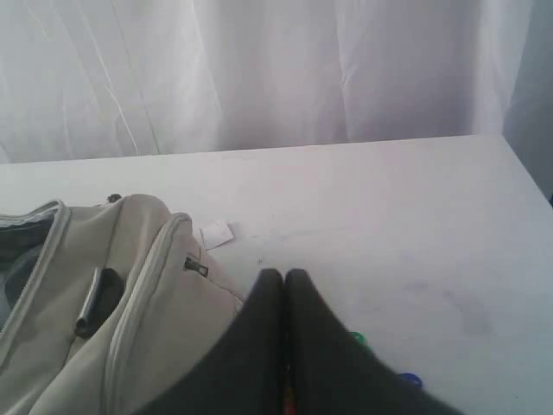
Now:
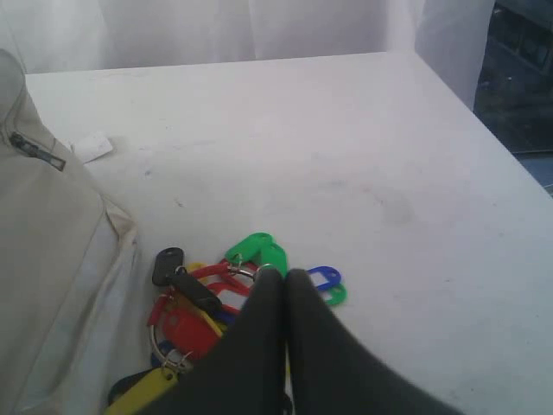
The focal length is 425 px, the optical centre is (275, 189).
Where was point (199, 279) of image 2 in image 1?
hidden
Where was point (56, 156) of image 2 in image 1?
[202, 265]
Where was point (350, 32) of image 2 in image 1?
[437, 114]
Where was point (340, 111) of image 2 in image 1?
[425, 204]
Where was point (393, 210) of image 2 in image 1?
[472, 319]
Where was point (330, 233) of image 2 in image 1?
[414, 337]
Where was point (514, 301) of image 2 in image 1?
out of view
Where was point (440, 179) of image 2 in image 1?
[518, 288]
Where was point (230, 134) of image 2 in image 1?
[326, 225]
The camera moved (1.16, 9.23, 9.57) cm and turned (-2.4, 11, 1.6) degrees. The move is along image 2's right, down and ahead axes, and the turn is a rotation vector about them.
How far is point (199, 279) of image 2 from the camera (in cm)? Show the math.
Same point in image 1: hidden, so can't triangulate
Depth by eye ≈ 32.6 cm
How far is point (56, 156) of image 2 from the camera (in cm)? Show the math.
Same point in image 1: (202, 265)
Lens distortion: small
With the camera's turn undone = (202, 265) rotated by (2.4, -11, -1.6) degrees = (117, 254)
Parallax in y = 254 - 156 = 98 px
Pixels from centre = 254 - 189 = 65 px
Depth = (focal length × move down - pixels from centre × move ahead) / parallax = (425 × 9.23 - 65 × 9.57) / 98 = (3922.75 - 622.05) / 98 = 3300.7 / 98 = 33.7 cm
